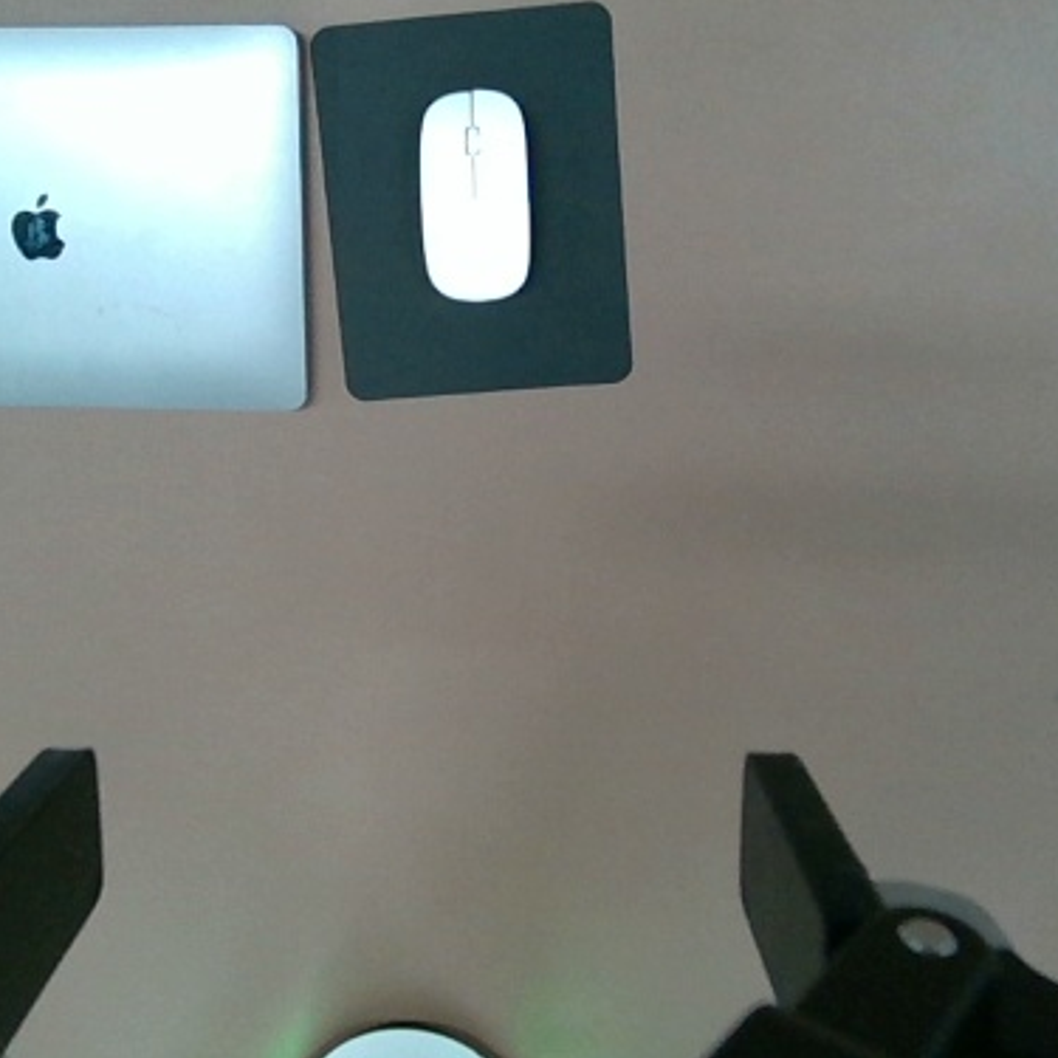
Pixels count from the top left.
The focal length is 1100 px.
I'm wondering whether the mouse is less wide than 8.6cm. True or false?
true
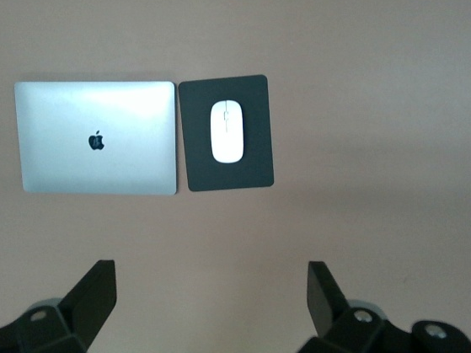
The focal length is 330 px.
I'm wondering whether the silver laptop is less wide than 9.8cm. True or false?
false
